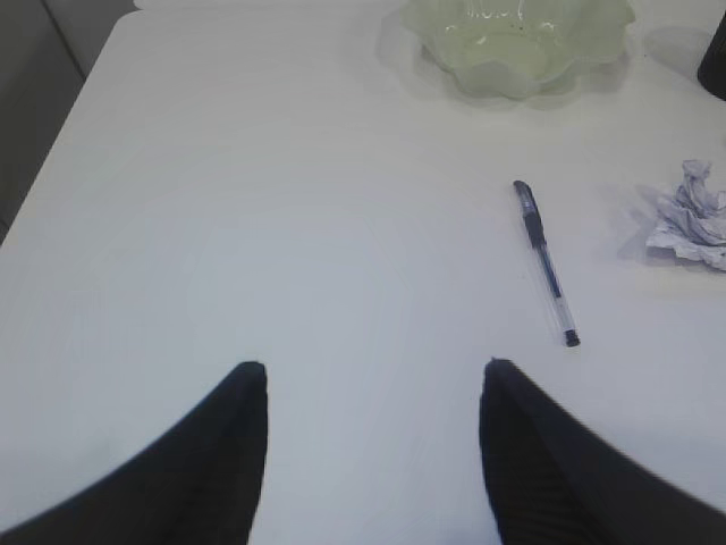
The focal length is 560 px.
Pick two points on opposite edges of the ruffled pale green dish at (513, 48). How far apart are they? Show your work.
Actual size ~ 17.8 cm
Edges: (428, 49), (623, 49)
Size in pixels = 623 - 428 = 195 px
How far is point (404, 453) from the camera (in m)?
0.338
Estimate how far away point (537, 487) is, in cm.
8.6
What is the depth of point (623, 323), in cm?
38.8
